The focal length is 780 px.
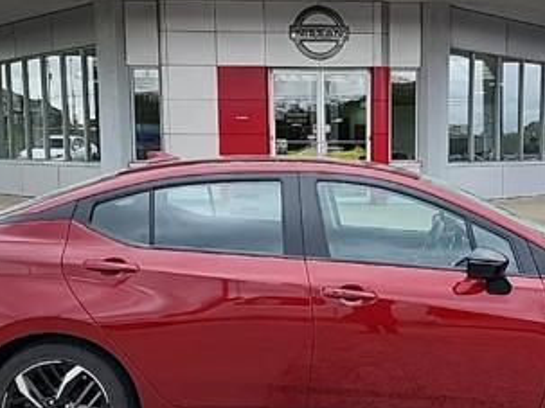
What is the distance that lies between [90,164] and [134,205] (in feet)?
40.2

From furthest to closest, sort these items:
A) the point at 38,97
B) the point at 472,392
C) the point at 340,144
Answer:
the point at 38,97, the point at 340,144, the point at 472,392

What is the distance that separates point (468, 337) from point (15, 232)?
2.25m

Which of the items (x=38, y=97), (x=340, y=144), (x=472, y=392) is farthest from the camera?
(x=38, y=97)

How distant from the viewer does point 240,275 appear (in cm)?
369

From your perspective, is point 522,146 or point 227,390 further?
point 522,146

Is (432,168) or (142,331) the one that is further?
(432,168)

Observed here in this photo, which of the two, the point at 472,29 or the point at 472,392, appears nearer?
the point at 472,392

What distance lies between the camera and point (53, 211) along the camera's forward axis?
4013 mm

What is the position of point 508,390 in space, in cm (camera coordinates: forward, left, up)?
(351, -110, -88)

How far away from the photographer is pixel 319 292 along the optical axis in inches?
142

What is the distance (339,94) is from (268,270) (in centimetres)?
1130

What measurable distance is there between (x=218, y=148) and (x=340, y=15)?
3.34 m

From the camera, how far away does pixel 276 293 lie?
363 centimetres

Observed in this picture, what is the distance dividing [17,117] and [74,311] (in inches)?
612

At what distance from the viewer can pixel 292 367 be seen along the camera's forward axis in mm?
3642

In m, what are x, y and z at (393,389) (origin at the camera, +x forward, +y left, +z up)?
(3.59, -0.57, -0.87)

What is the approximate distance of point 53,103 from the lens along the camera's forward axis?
56.3ft

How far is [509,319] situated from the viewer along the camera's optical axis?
11.4 ft

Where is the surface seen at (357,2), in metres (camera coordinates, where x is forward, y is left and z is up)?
(14.41, -1.58, 3.70)

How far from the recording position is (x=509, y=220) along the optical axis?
12.3ft

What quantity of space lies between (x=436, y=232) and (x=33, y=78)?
15.4 metres

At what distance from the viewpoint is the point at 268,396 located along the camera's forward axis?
3.71m
